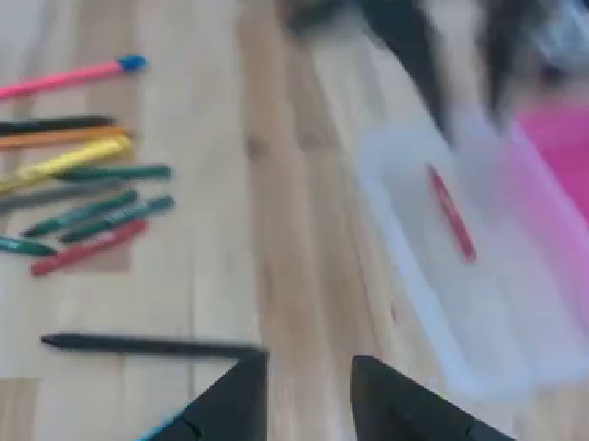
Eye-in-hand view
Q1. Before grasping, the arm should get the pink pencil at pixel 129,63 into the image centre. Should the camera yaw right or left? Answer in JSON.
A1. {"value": "left"}

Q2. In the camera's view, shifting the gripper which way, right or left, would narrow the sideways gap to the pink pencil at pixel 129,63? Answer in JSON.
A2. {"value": "left"}

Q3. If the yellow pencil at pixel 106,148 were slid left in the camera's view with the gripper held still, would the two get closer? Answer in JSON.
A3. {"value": "no"}

